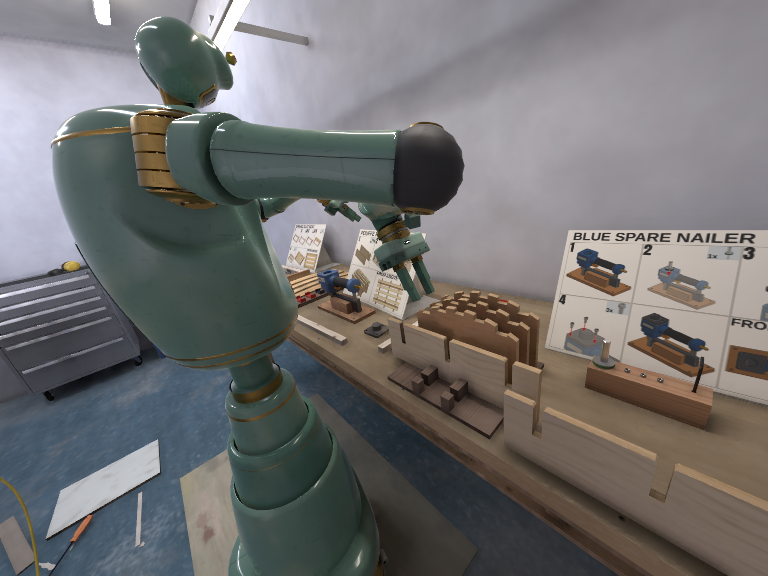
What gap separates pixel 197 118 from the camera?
306 millimetres

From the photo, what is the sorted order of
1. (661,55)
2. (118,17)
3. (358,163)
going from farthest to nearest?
(118,17) > (661,55) > (358,163)

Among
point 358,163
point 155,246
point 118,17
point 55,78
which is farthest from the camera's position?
point 55,78

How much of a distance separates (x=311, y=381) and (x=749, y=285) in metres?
2.053

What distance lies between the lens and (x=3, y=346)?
6.631 ft

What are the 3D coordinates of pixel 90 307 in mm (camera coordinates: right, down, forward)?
(-2424, 161, 2288)

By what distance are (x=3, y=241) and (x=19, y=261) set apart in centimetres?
17.3

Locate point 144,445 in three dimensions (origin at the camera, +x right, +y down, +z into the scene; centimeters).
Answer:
(-145.3, 95.6, 168.2)

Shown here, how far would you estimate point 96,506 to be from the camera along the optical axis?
4.399ft

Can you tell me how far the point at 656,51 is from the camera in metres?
0.583

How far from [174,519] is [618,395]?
5.806ft

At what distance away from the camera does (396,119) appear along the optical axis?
1114 mm

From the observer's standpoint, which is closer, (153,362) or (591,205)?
(591,205)

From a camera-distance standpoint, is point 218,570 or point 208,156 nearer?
point 208,156

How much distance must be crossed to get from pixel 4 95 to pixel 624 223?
4003mm

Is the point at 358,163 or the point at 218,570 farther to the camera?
the point at 218,570

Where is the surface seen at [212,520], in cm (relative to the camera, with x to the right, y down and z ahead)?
(-75.0, 101.6, 121.1)

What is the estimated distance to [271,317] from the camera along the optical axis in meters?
0.560

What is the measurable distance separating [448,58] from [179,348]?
1098 millimetres

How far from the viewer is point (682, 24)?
548 millimetres

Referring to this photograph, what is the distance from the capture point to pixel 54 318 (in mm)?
2165

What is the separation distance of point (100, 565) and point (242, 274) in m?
1.585

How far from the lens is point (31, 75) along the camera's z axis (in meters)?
2.182
